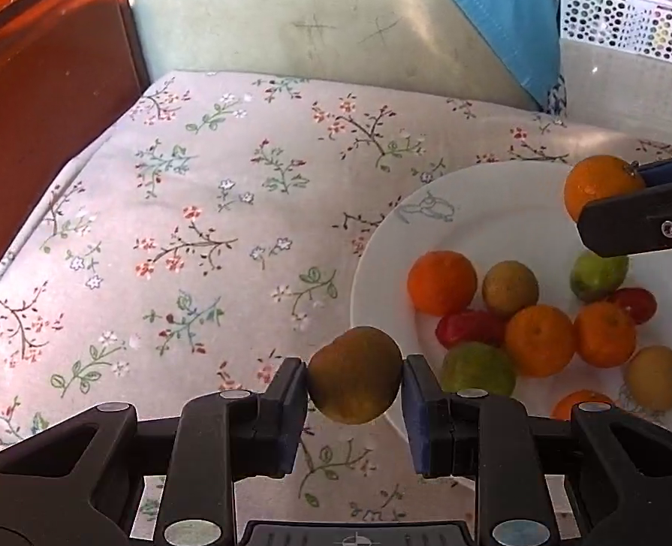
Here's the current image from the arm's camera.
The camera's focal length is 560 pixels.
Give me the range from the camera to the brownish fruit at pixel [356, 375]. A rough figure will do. ~14 cm
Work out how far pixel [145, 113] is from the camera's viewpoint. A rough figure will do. ~39 cm
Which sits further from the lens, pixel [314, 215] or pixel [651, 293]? pixel [314, 215]
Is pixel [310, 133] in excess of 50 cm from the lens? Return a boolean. false
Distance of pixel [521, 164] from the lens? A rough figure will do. ~31 cm
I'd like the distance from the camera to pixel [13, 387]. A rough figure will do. ~26 cm
